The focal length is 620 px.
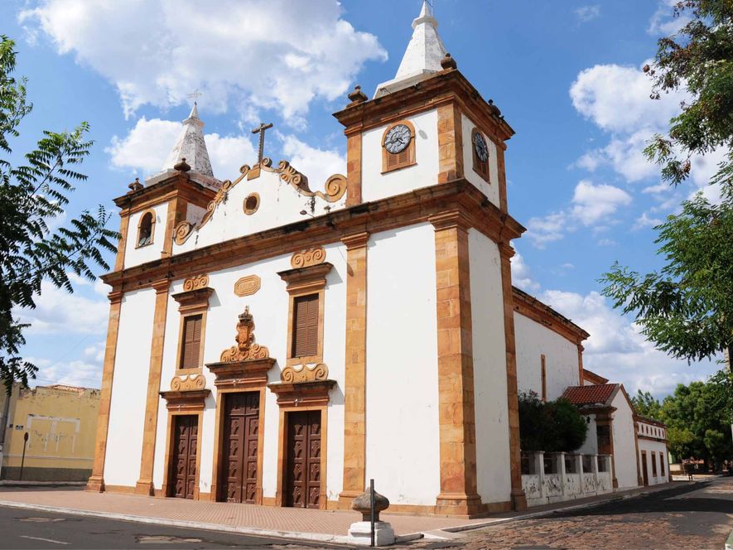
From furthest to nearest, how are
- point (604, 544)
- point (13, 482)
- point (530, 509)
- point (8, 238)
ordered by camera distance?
point (13, 482), point (530, 509), point (604, 544), point (8, 238)

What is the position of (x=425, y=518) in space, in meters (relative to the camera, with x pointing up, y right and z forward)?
(-5.35, 1.29, 13.70)

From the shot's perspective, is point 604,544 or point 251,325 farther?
point 251,325

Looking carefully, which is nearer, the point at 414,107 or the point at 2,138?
the point at 2,138

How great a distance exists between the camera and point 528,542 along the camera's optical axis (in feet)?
34.3

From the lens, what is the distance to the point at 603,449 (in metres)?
26.1

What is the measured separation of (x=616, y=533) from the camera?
1141cm

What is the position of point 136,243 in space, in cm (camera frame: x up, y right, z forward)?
(124, -890, 2404)

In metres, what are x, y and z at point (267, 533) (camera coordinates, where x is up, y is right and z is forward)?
(-4.85, -1.87, 11.71)

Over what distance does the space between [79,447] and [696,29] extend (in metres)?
36.8

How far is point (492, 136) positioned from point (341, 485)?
1116cm

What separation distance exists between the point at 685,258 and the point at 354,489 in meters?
9.36

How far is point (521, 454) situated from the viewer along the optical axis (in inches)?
714

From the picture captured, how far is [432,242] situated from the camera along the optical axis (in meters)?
16.0

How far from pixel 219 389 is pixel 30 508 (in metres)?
5.78

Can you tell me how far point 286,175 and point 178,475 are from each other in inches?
399

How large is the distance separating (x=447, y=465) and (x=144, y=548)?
7132mm

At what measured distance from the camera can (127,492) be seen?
20.8 metres

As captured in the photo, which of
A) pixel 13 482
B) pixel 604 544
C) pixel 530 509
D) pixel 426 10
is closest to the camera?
pixel 604 544

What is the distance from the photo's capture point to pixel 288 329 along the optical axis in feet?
59.3

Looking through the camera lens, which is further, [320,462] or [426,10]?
[426,10]

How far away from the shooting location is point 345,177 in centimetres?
1842

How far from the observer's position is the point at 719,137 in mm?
10826
